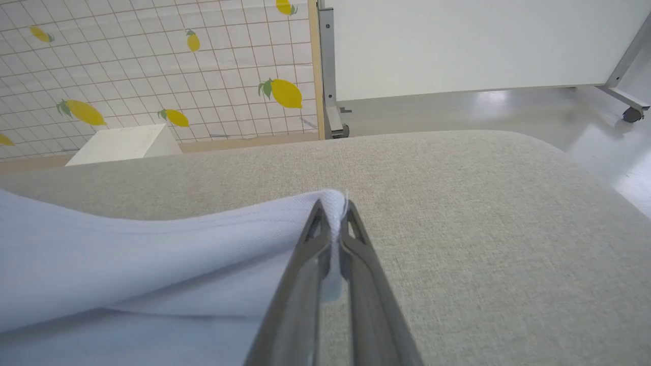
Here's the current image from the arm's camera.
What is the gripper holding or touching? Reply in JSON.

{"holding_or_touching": "pale bluish-white cloth"}

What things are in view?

A pale cloth, dark gripper fingers, a beige-grey surface, a white box-like object, a lemon-patterned grid backdrop, and a white panel on a wheeled metal frame.

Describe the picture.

A gripper with dark fingers pinches a pale bluish-white cloth above a speckled beige-grey surface, with a lemon-patterned grid backdrop and a white panel on a wheeled frame behind it.

Is the white panel @ (457, 40) more than 1500 millimeters from where the picture was taken?

No.

